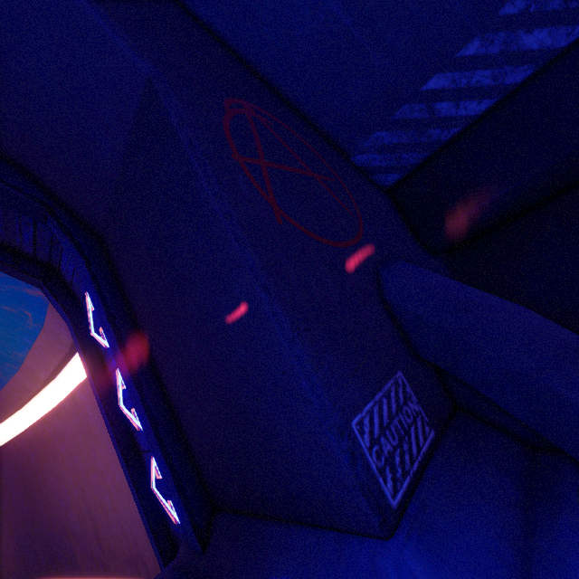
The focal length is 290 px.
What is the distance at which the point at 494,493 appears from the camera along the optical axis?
85.4 inches

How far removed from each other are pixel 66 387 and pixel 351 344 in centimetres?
1196

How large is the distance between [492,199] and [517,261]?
97 centimetres

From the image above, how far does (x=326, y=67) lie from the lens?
3.35m

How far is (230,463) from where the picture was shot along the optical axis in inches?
116

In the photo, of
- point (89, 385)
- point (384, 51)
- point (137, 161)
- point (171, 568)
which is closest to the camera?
point (137, 161)

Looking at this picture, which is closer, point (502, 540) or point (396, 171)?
point (502, 540)

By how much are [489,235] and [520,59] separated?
2033 mm

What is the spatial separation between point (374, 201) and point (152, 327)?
337 cm

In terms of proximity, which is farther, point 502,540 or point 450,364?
point 450,364

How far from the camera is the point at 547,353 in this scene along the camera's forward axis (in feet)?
7.74

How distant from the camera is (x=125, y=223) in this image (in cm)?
338

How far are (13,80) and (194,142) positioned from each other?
244cm

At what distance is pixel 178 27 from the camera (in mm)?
2865

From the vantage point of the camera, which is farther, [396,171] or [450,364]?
[396,171]

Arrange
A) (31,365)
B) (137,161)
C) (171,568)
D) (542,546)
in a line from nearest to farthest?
(542,546) < (137,161) < (171,568) < (31,365)

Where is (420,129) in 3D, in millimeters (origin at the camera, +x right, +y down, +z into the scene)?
(1679, -2051, 3719)

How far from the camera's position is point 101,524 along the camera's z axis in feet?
31.0

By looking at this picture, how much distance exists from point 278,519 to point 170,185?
3160 millimetres

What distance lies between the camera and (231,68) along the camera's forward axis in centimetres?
316

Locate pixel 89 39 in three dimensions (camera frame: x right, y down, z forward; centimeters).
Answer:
(-167, -209, 241)

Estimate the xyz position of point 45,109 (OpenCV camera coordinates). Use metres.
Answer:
(-2.57, -1.91, 3.06)

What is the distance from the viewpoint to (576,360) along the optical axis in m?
2.30
